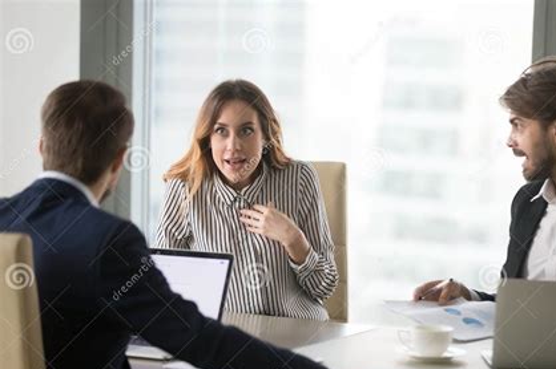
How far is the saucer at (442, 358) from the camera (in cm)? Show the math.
Opposite edges: (402, 354), (465, 353)
Actual size ≈ 13.6 cm
Size in the image = √((465 - 402)² + (354 - 353)²) = 63 px
Focal length ≈ 1980 px
Distance from the camera = focal length · actual size / size in the image = 1980 · 13.6 / 63 = 427.4 cm
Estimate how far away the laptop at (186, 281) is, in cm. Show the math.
Opposite edges: (193, 250), (167, 361)
Actual size ≈ 26.9 cm
Size in the image = √((193 - 167)² + (361 - 250)²) = 114 px
Distance from the camera = focal length · actual size / size in the image = 1980 · 26.9 / 114 = 467.2 cm
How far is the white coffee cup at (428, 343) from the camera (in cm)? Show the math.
Opposite edges: (399, 339), (452, 339)
Actual size ≈ 11.4 cm
Size in the image = 452 - 399 = 53 px
Distance from the camera = focal length · actual size / size in the image = 1980 · 11.4 / 53 = 425.9 cm
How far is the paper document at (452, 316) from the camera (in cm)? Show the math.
Opposite edges: (385, 306), (495, 306)
Actual size ≈ 27.0 cm
Size in the image = 495 - 385 = 110 px
Distance from the camera = focal length · actual size / size in the image = 1980 · 27.0 / 110 = 486.0 cm
